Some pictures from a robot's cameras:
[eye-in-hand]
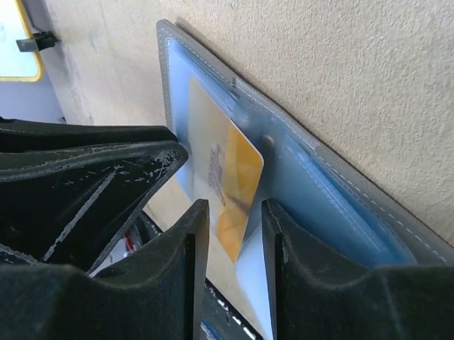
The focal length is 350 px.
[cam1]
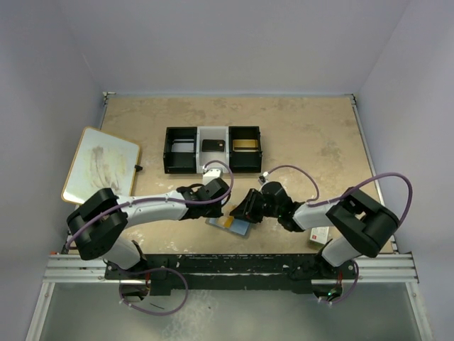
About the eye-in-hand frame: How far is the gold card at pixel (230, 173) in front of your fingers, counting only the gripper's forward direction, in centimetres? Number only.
1.1
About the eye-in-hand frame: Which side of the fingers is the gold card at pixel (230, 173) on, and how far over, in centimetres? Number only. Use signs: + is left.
0.2
